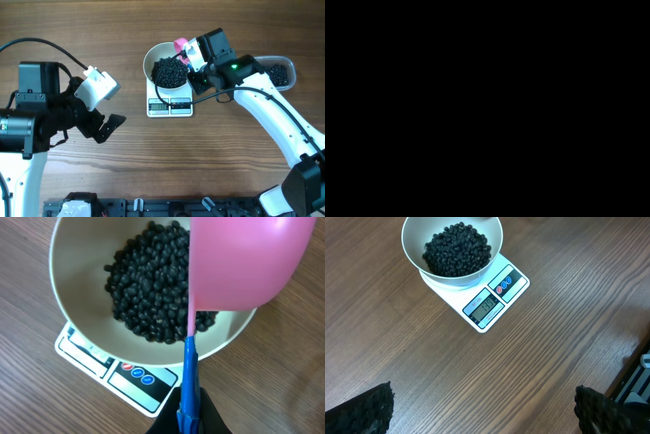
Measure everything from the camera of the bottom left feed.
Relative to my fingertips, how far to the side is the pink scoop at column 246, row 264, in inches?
Right 0.9 in
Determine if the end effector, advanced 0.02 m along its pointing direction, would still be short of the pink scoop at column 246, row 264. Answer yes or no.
No
